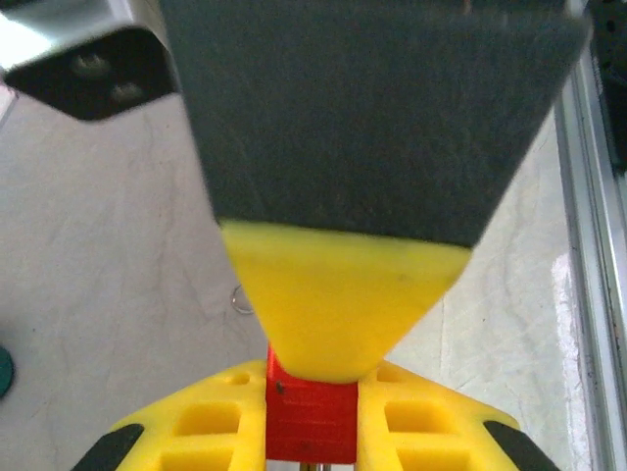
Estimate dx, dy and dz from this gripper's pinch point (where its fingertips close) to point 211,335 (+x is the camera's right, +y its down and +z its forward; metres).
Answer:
(-0.087, 0.052, 0.249)

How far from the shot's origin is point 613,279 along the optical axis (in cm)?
27.8

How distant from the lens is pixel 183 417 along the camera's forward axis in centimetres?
7.0

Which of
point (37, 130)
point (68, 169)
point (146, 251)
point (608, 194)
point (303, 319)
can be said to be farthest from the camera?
point (37, 130)

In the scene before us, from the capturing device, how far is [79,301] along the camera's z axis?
0.39m

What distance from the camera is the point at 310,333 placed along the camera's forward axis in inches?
2.54

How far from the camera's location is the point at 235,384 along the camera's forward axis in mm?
80

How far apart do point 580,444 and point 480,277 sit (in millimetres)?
124

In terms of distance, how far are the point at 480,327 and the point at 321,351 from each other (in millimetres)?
261

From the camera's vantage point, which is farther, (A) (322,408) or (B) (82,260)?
(B) (82,260)

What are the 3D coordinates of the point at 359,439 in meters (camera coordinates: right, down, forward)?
(0.010, 0.038, 0.072)

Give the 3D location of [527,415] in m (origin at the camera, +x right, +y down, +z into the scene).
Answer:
(0.150, 0.122, 0.260)

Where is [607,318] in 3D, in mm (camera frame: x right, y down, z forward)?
(213, 58, 271)

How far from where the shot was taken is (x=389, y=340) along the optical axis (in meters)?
0.06

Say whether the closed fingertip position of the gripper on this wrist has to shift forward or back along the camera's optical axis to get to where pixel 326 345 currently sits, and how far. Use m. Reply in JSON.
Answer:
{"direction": "back", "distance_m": 0.026}

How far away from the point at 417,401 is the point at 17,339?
46.0 cm

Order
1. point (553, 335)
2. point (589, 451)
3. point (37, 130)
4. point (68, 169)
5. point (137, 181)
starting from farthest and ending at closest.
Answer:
point (37, 130)
point (68, 169)
point (137, 181)
point (553, 335)
point (589, 451)

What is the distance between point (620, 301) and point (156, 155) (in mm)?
462

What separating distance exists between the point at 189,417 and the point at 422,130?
6.3 centimetres

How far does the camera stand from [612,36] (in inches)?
13.55

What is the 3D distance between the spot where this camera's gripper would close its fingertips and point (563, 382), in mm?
253

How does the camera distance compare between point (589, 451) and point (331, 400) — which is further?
point (589, 451)

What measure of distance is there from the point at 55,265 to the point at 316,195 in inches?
18.33

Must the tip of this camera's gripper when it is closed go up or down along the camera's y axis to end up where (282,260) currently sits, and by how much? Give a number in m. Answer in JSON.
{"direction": "up", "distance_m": 0.032}

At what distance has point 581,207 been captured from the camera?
306 mm

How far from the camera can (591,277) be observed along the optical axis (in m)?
0.28

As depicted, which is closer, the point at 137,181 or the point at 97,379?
the point at 97,379
